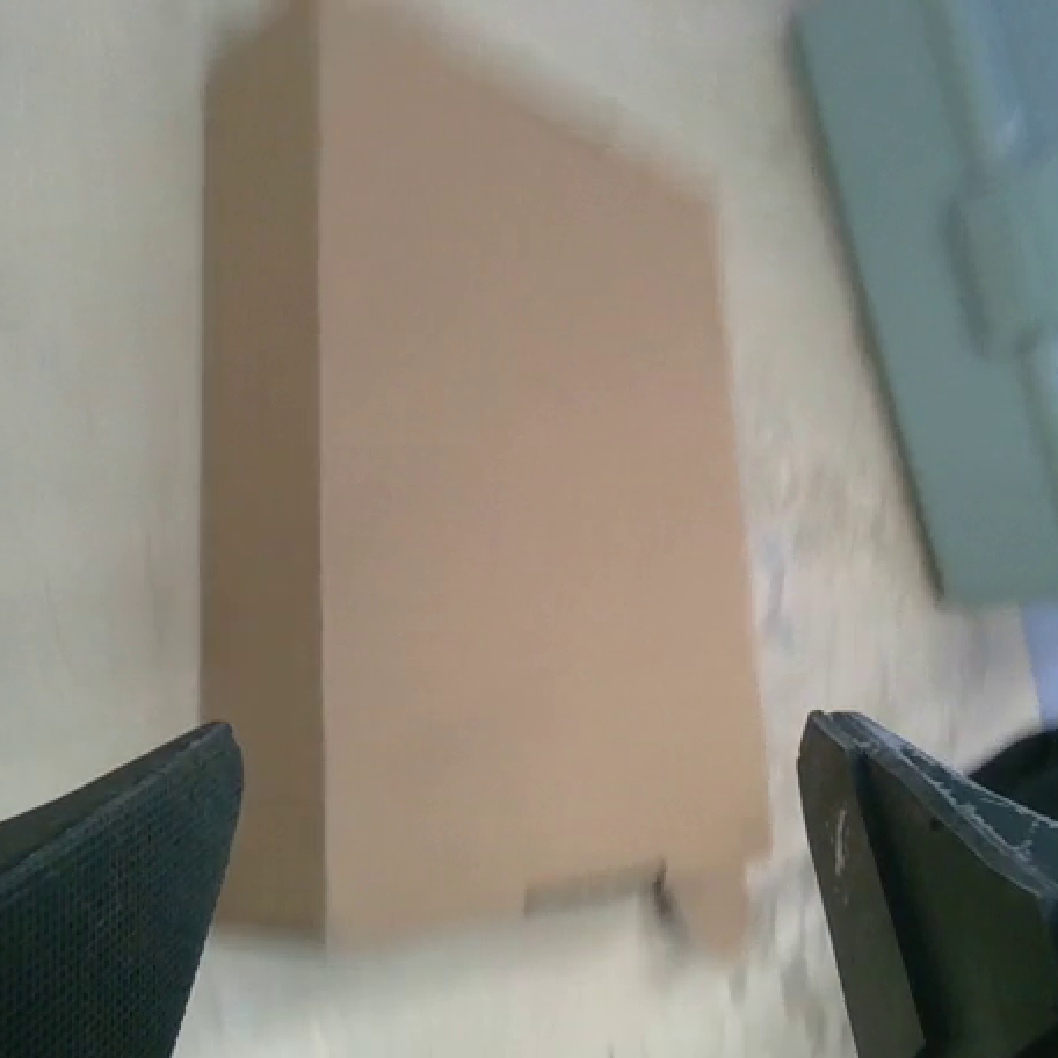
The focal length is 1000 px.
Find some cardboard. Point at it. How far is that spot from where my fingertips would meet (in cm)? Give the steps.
Where the fingertips would meet: at (534, 729), depth ≈ 14.8 cm
Cardboard: at (481, 667), depth ≈ 26.9 cm
Forward = object depth − fingertip depth = 26.9 − 14.8 = 12.1 cm
Right of the fingertips ≈ -2.1 cm
Down from the fingertips ≈ 0.3 cm
Distance = √(forward² + right² + down²) = √(12.1² + (-2.1)² + 0.3²) = 12.3 cm
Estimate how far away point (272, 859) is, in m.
0.243
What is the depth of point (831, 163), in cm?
63.8
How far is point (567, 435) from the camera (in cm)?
31.1
